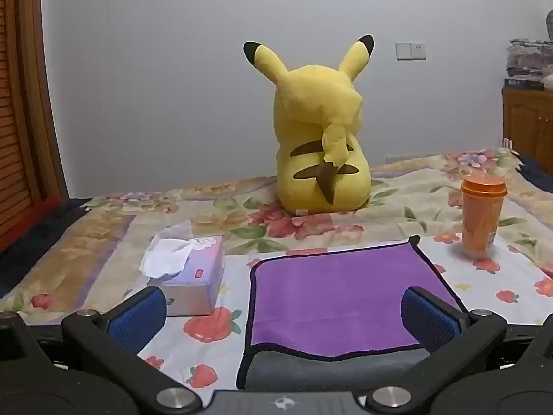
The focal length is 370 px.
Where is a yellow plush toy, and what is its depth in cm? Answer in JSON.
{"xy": [318, 135], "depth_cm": 83.6}
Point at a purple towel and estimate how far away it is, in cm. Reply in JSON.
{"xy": [332, 298], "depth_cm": 50.7}
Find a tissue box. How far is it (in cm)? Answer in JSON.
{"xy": [190, 278], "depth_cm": 48.3}
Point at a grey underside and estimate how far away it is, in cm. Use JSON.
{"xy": [332, 371], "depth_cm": 34.4}
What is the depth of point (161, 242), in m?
0.548
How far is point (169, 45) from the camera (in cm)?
164.9
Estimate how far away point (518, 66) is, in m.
1.635
